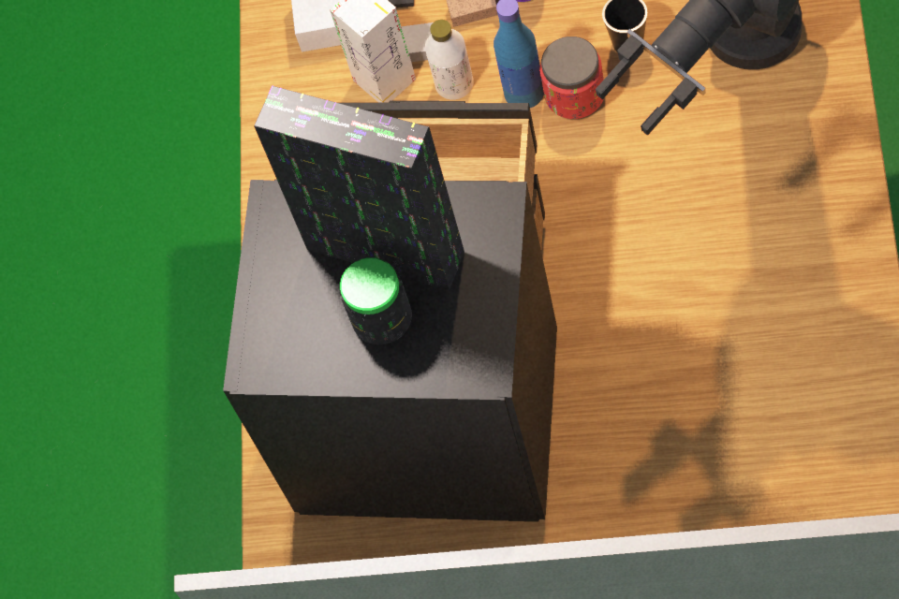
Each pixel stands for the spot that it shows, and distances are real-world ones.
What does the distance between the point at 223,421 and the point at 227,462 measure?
0.250 ft

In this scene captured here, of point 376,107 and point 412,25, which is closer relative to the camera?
point 376,107

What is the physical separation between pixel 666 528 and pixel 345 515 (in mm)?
434

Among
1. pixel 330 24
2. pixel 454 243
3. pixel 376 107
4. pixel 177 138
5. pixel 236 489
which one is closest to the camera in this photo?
pixel 454 243

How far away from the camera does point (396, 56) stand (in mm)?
3141

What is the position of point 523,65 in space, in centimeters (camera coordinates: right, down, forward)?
(10.5, -33.1, 307.4)

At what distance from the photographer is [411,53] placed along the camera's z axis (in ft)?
10.563

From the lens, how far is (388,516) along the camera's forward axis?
2.936 m

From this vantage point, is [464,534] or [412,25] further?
[412,25]

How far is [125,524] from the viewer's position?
12.003 ft

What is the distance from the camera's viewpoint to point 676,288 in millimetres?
3028

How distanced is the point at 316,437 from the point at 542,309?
362mm

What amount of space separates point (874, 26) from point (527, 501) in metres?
1.438

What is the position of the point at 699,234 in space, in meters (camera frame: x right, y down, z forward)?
(0.351, -0.092, 3.059)

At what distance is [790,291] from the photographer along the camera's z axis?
300.3cm

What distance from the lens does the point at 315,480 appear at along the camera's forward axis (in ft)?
9.277

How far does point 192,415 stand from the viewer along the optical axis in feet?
12.231
